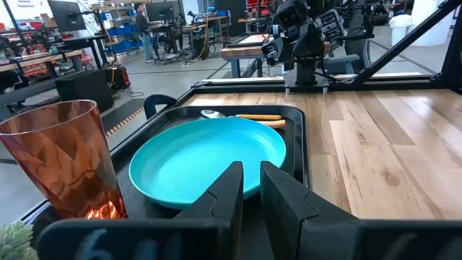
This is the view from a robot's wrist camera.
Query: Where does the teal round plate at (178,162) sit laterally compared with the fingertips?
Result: left 4.2 in
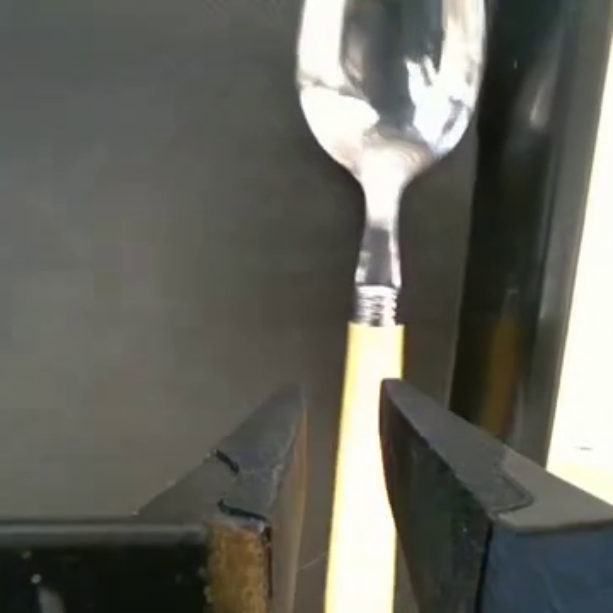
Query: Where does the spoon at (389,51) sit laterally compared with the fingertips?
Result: right 0.5 in
